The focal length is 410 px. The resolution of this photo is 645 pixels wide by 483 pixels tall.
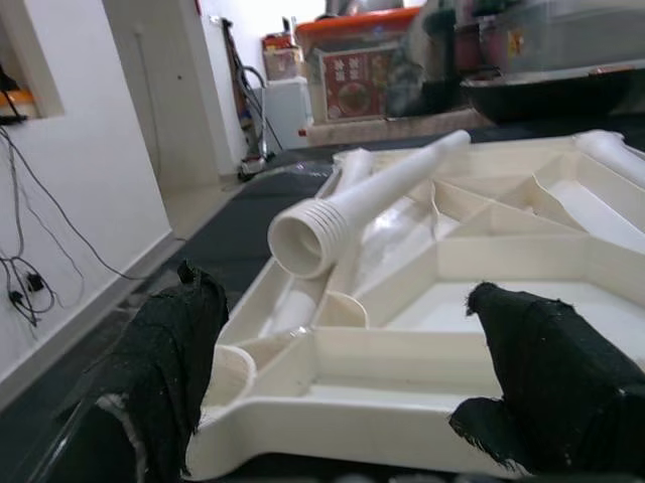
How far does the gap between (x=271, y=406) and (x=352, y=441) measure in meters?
0.04

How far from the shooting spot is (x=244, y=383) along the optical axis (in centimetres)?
18.8

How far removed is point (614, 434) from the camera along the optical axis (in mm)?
60

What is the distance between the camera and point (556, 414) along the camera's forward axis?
71 mm

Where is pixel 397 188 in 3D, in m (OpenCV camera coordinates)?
(0.064, -0.047, 0.366)

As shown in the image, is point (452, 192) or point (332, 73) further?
point (332, 73)

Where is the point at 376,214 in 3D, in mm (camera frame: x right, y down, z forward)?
(41, -22, 335)

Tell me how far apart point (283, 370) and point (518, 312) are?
13.7 cm

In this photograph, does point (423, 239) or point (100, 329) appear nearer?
point (100, 329)

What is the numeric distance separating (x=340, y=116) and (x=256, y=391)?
3.721ft

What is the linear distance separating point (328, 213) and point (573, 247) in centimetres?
17.7

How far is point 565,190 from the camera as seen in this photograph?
0.42 m

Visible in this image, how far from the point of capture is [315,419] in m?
0.16

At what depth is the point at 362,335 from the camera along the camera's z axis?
0.696 ft

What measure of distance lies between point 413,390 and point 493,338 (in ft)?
0.42

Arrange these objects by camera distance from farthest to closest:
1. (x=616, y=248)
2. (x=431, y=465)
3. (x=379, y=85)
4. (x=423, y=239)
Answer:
1. (x=379, y=85)
2. (x=423, y=239)
3. (x=616, y=248)
4. (x=431, y=465)

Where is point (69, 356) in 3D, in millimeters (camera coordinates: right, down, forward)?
(-177, 80, 283)

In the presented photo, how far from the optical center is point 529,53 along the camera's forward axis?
0.82 metres

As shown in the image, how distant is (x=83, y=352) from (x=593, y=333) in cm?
30.9

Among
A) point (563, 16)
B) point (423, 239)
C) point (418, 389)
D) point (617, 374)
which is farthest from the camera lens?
point (563, 16)

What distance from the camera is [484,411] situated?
90 mm

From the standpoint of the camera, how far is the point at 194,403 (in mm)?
79

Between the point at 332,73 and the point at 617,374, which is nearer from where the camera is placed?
the point at 617,374
